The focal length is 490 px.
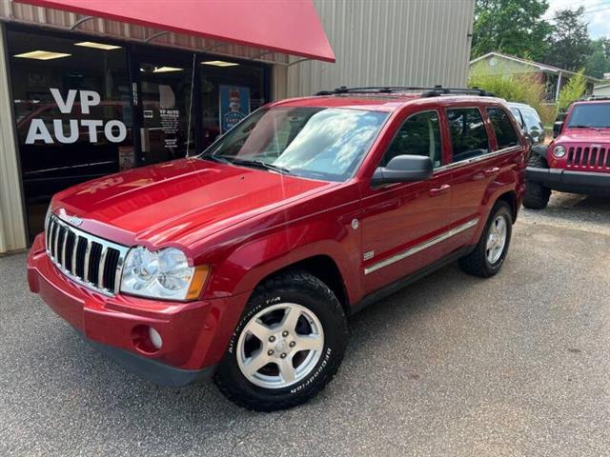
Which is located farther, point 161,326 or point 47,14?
point 47,14

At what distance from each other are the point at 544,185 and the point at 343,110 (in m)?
6.12

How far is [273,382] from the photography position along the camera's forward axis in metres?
2.80

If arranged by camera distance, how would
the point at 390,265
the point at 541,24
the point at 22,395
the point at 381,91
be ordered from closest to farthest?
the point at 22,395
the point at 390,265
the point at 381,91
the point at 541,24

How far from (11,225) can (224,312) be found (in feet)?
14.2

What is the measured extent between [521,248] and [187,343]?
5.18 meters

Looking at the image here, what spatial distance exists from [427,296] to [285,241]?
236cm

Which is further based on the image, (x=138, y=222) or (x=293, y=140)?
(x=293, y=140)

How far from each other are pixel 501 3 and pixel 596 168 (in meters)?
53.0

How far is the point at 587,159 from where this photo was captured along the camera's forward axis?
8047mm

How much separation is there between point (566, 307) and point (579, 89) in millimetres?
35904

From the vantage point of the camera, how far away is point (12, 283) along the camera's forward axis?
4656 millimetres

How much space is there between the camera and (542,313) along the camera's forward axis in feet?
14.0

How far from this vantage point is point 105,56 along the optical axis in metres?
6.18

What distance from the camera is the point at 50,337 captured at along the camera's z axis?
362 centimetres

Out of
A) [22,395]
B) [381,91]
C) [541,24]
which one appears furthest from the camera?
[541,24]

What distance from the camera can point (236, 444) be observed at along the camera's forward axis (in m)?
2.55

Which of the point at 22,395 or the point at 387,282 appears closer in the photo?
the point at 22,395

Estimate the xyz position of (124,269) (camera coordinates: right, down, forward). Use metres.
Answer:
(-0.89, 0.20, 2.41)

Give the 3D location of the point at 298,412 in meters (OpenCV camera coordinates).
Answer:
(-0.04, 1.06, 2.81)

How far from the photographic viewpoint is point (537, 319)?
4145 mm

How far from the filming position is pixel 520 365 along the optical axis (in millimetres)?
3387

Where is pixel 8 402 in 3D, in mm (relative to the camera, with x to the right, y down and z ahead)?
(-1728, 1012, 2857)
